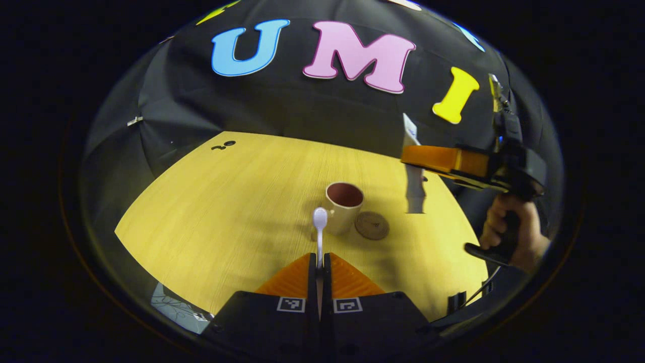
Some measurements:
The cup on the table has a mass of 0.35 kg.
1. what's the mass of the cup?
0.35 kg
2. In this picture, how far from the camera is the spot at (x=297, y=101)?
52.7 cm
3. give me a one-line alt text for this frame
Fisheye view of a wooden table with a cup and a round disc on it, a second gripper held at right, and big colored letters on a black backdrop.
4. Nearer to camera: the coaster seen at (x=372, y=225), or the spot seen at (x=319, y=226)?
the spot seen at (x=319, y=226)
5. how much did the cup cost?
can't tell from the photo
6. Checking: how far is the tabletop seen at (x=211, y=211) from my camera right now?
31.5 cm
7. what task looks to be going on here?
Someone seems to be using hand-held grippers to handle a white spoon-like utensil near a cup.
